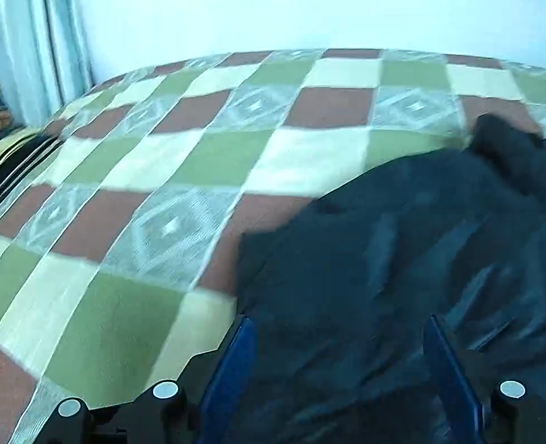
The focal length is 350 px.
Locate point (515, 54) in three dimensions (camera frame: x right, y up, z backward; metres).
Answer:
(0.392, 0.296, -0.429)

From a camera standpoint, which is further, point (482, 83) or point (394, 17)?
point (394, 17)

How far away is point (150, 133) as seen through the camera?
432 millimetres

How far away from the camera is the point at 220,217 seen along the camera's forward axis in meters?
0.277

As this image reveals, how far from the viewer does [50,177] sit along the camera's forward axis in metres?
0.425

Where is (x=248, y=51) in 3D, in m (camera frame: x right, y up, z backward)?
(-0.060, 0.338, -0.635)

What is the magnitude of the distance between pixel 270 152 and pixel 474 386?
290 mm

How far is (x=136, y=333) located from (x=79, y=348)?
5.1 cm

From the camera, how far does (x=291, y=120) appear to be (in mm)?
368

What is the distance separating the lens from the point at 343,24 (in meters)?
0.533

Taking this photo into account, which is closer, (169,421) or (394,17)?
(169,421)

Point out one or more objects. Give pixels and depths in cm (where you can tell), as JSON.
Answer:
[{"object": "striped cushion", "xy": [30, 35]}, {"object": "large black quilted jacket", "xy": [536, 278], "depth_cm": 15.2}, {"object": "checkered bedspread", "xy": [204, 164], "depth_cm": 34.2}]

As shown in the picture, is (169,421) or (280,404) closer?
(169,421)

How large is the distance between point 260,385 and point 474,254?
0.452ft

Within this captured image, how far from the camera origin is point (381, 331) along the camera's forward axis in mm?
155

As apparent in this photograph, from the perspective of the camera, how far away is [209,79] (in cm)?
53.1

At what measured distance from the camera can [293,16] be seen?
0.557 m

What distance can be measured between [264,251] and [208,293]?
49 mm
